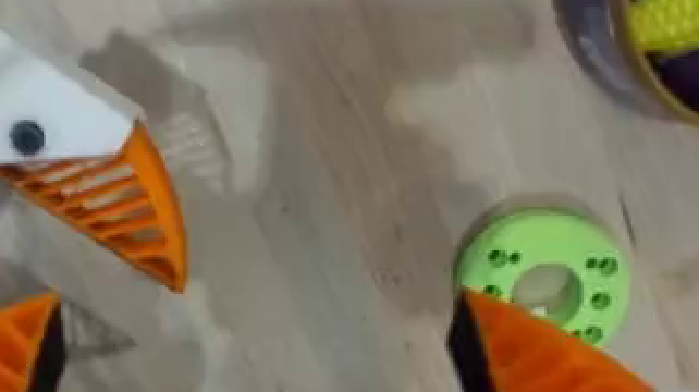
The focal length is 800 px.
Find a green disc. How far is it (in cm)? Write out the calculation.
Position in the image: (543, 260)
Endpoints: (479, 233), (629, 299)
Apparent span = √((629 − 479)² + (299 − 233)²) = 164 px
Actual span ≈ 8.6 cm
Depth = focal length × actual span ÷ apparent span = 800 × 8.6 ÷ 164 = 42.0 cm
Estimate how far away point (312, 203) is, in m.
0.430
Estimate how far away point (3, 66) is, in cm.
23.6
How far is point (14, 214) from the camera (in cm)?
43.7
